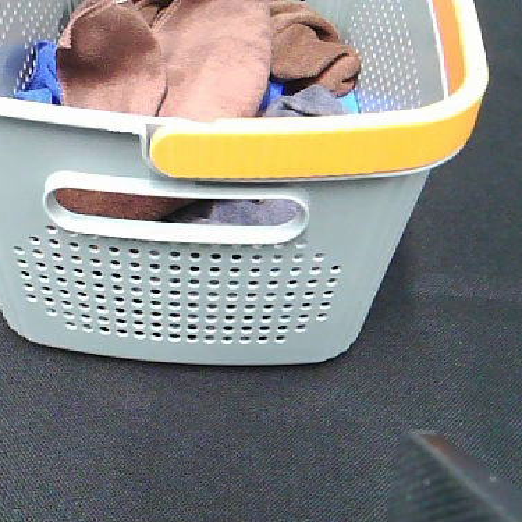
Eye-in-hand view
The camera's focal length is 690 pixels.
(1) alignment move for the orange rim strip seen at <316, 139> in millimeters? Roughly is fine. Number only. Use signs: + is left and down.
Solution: (-59, -36)
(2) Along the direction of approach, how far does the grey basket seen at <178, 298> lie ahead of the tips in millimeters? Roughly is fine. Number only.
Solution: 245
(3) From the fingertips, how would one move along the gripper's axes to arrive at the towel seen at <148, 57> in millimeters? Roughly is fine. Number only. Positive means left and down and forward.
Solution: (12, -62, 392)
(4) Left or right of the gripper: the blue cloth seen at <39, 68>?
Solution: left
